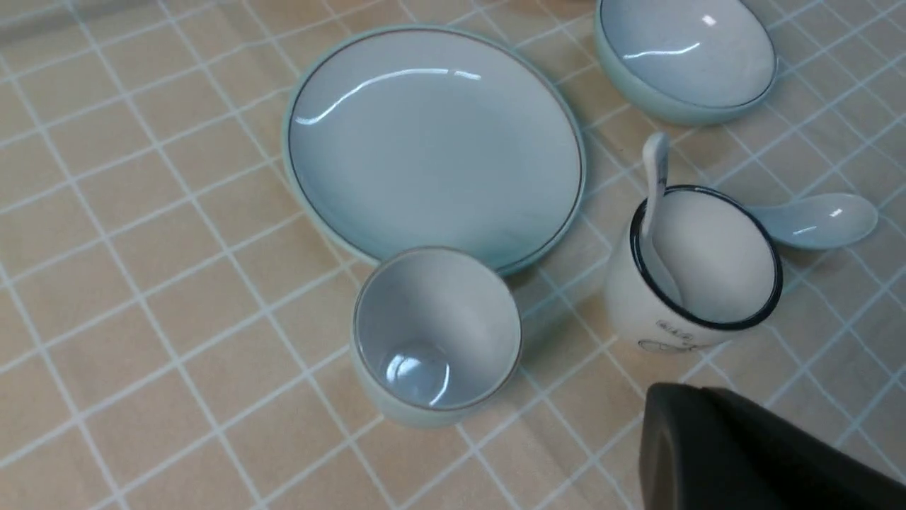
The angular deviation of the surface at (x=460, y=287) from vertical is 10°.
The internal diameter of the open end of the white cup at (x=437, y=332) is 6.7 cm.
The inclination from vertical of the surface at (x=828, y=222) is 60°.
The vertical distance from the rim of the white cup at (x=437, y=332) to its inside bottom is 7.2 cm.
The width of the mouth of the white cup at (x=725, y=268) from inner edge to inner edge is 7.1 cm.
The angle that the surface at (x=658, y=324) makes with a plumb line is 5°.
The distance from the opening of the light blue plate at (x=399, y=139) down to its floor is 1.4 cm.
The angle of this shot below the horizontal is 60°.
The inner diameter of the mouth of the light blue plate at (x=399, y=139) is 16.5 cm.
